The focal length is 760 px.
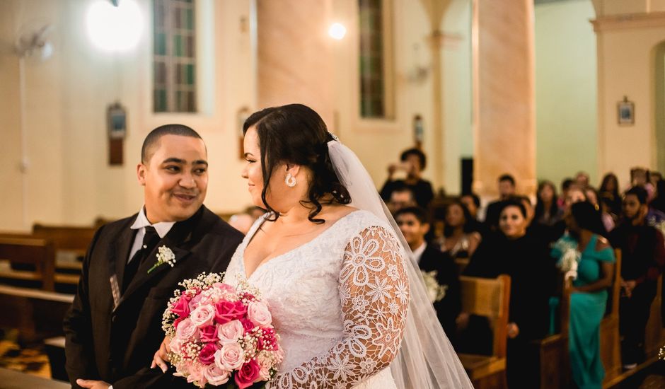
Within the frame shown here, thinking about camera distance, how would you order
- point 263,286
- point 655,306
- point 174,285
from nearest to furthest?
point 263,286 → point 174,285 → point 655,306

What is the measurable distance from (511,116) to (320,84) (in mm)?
3139

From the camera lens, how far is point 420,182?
8414 mm

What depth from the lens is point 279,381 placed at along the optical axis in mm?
2193

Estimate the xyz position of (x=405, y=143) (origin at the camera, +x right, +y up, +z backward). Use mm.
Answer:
(1483, 1034, -15484)

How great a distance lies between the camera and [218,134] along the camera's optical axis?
1296 centimetres

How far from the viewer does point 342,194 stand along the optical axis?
2346 millimetres

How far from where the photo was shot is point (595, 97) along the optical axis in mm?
4527

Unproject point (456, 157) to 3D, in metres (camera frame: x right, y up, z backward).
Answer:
(2.64, 0.79, -16.09)

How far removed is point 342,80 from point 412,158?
6.02 meters

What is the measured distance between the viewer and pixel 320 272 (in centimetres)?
219

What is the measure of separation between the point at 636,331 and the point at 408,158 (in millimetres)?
4661

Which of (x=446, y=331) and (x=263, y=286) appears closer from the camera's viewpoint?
(x=263, y=286)

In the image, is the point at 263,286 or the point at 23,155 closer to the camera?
the point at 263,286

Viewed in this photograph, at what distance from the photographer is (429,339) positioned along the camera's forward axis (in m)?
2.81

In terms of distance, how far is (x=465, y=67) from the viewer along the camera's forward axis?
16.4m

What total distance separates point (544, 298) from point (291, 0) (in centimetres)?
320

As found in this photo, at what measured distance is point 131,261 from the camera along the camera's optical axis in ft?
9.55

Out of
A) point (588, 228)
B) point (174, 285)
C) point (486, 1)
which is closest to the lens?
point (174, 285)

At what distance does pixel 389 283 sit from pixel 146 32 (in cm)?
1097

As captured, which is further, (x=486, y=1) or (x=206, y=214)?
(x=486, y=1)

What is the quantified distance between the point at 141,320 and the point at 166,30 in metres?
10.9

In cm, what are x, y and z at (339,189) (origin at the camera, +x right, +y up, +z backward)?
(2, 1, -235)
